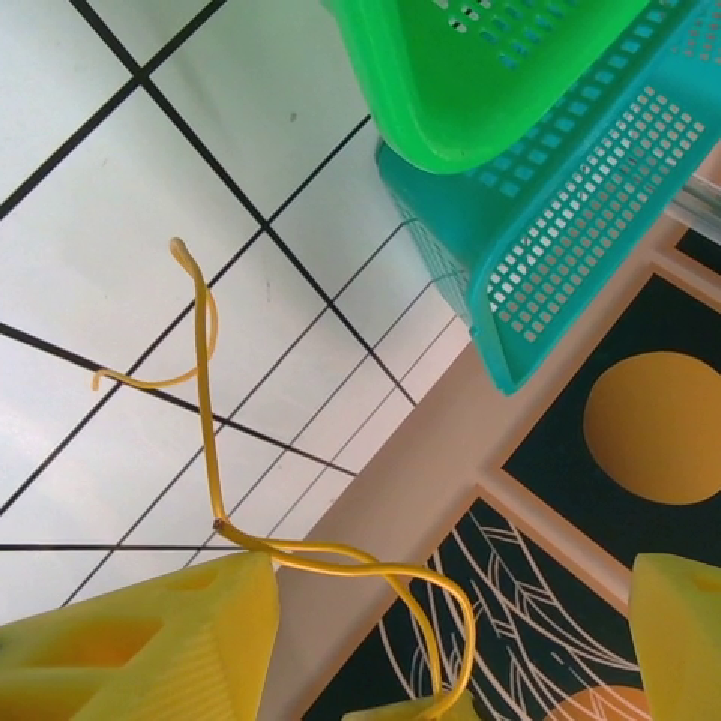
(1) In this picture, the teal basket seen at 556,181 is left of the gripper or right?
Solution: right
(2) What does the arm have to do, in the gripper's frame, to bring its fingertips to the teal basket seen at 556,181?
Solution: right: 47 mm; up: 28 mm; forward: 206 mm
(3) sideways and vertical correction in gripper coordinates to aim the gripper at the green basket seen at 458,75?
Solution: right: 3 mm; up: 71 mm
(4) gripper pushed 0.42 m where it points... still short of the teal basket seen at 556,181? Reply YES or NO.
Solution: NO
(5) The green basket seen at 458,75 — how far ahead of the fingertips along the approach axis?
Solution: 166 mm
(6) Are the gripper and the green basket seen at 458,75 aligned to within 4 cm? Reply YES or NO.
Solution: NO
